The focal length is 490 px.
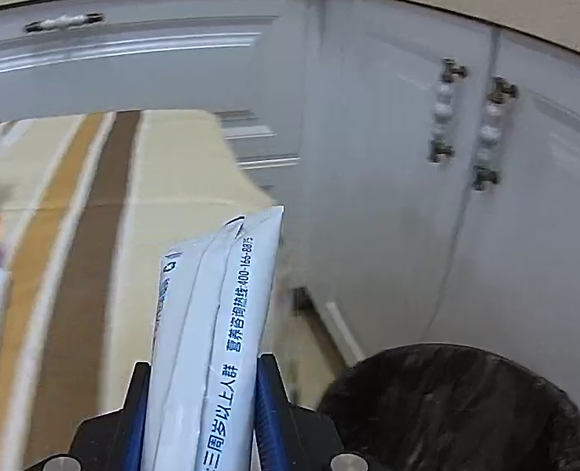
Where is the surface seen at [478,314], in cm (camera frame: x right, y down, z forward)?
(21.8, 8.6, 51.9)

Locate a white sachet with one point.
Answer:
[209, 406]

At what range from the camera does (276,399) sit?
10.0 centimetres

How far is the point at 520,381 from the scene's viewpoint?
0.42 meters

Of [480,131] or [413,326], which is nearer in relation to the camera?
[480,131]

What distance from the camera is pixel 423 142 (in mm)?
574

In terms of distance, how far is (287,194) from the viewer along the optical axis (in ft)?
3.01

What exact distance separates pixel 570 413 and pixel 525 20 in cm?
34.3

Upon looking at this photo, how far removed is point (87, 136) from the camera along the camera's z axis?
0.40m

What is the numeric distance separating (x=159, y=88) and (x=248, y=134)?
18.0cm

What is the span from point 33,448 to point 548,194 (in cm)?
43.7

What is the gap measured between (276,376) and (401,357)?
359 mm

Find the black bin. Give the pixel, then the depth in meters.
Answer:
(472,437), 0.429 meters

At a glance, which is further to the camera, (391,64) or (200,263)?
(391,64)

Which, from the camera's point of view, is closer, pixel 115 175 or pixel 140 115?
pixel 115 175

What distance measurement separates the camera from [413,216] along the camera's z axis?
0.62 metres

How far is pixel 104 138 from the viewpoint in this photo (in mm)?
394

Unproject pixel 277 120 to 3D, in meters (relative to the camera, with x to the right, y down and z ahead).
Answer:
(-0.018, -0.202, 0.833)

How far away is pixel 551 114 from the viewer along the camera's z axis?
0.38 metres
